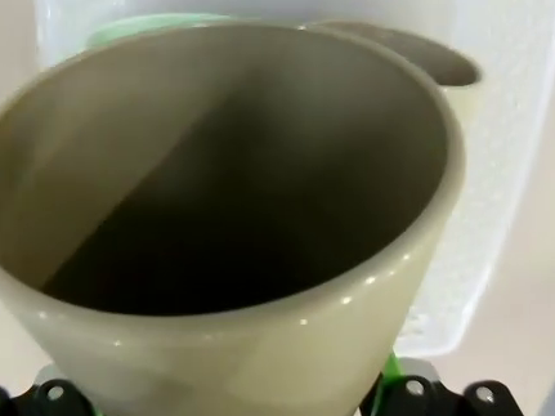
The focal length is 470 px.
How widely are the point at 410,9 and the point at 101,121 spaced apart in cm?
21.3

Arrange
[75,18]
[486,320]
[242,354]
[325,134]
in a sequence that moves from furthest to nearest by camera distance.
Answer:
[486,320], [75,18], [325,134], [242,354]

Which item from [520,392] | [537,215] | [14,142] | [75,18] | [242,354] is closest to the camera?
[242,354]

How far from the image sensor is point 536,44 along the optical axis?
0.881ft

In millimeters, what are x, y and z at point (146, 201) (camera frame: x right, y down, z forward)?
(-38, -2, 131)

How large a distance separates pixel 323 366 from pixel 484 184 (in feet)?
0.649

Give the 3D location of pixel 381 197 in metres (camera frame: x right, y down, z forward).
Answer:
(0.025, -0.002, 0.112)

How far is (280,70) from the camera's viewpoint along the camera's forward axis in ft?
0.380

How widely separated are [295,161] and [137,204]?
4.7cm

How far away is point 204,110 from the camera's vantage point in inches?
4.89

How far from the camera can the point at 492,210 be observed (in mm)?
226

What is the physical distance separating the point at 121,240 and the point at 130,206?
0.010m

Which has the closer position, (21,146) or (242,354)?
(242,354)

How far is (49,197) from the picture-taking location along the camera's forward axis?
105 millimetres

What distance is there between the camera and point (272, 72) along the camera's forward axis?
0.383 feet

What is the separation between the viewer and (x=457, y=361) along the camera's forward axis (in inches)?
14.02

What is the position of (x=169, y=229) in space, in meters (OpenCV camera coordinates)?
(-0.033, 0.007, 0.140)

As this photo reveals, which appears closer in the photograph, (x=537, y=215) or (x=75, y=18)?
(x=75, y=18)

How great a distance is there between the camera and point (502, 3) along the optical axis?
257 millimetres

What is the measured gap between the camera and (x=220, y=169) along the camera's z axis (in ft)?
0.441

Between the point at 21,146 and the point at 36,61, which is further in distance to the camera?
the point at 36,61

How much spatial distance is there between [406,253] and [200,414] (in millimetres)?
42

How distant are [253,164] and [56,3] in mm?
192
